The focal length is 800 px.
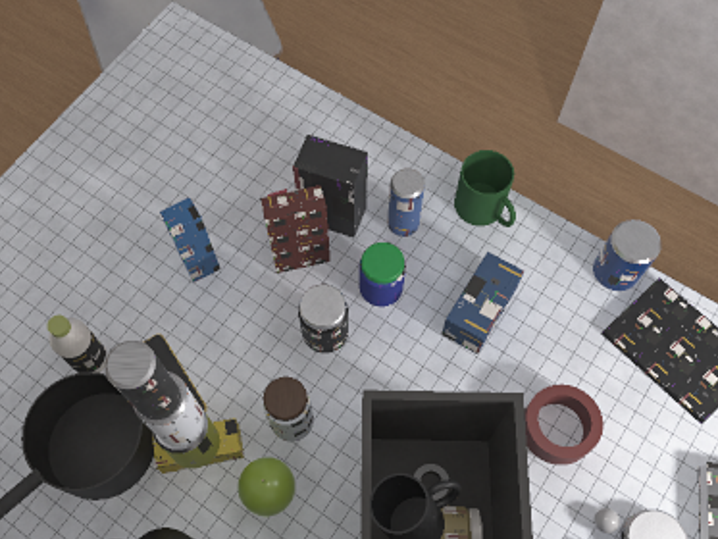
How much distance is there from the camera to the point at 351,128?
1433 mm

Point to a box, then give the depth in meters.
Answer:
(191, 239), 1.190 meters

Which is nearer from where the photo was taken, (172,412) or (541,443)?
(172,412)

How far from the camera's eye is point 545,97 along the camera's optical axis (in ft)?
8.18

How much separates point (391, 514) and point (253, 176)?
0.65 m

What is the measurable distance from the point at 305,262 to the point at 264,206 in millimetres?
171

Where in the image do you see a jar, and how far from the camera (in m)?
(382, 274), 1.200 m

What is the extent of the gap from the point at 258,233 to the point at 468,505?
55.1cm

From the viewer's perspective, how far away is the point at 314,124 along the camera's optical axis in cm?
143.6

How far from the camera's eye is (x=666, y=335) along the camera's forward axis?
1250 millimetres

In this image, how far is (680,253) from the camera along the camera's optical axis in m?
2.27

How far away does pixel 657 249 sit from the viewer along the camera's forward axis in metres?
1.21

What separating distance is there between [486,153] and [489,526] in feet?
1.89

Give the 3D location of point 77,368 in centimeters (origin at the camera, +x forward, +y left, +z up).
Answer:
(120.3, 42.8, -15.1)

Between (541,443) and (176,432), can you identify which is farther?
(541,443)

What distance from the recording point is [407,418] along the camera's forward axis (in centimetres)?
108.0

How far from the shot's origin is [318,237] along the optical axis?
123.5 centimetres

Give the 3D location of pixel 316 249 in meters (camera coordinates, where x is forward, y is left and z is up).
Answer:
(1.268, 0.067, 0.032)
